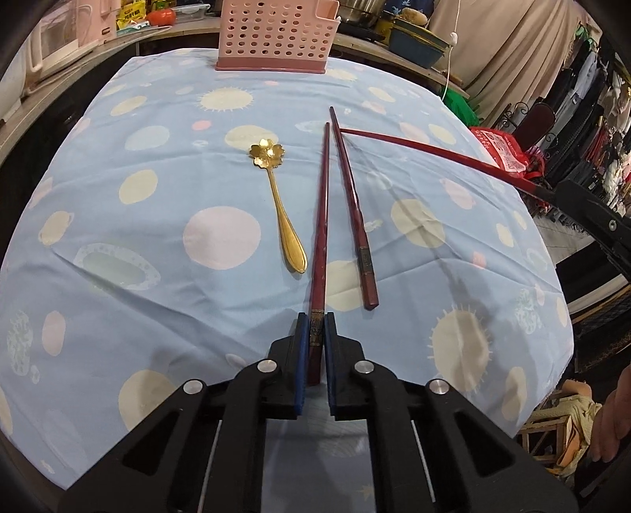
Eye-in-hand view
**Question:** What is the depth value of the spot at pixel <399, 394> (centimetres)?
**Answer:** 6.2 centimetres

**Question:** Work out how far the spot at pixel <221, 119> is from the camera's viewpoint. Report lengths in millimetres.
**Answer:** 202 millimetres

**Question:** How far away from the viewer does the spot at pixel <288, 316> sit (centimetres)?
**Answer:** 12.8 centimetres

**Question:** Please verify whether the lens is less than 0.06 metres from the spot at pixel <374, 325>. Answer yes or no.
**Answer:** no

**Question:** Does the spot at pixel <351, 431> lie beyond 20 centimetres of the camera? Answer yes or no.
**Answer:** no

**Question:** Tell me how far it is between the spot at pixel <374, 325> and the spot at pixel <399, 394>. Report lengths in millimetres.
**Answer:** 75 millimetres

